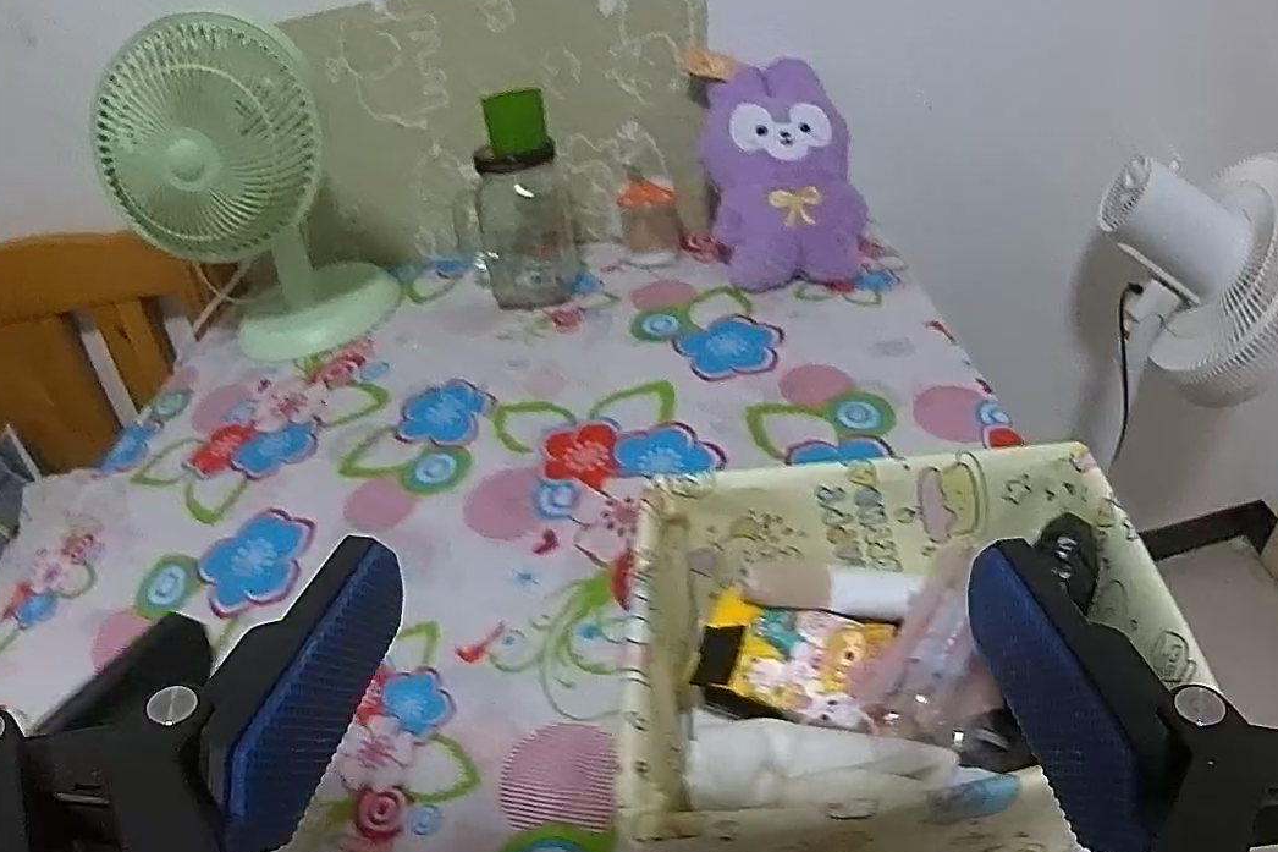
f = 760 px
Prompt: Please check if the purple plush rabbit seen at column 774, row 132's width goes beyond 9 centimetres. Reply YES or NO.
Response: YES

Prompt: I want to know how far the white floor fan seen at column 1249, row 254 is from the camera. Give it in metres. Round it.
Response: about 0.60 metres

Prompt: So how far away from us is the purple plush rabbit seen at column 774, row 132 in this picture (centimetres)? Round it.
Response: about 65 centimetres

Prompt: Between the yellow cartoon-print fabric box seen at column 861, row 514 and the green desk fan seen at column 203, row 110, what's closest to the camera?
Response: the yellow cartoon-print fabric box

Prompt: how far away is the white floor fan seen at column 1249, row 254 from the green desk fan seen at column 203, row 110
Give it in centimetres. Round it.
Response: about 95 centimetres

